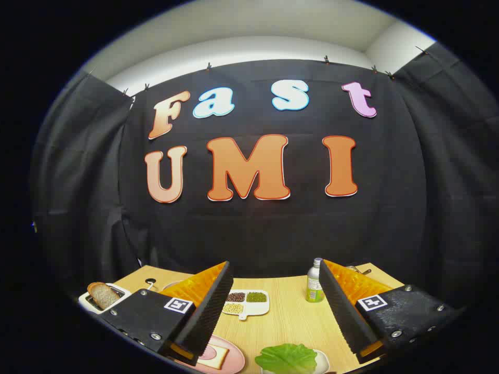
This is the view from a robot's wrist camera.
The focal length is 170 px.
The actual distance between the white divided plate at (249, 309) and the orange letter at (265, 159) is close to 0.63 metres.
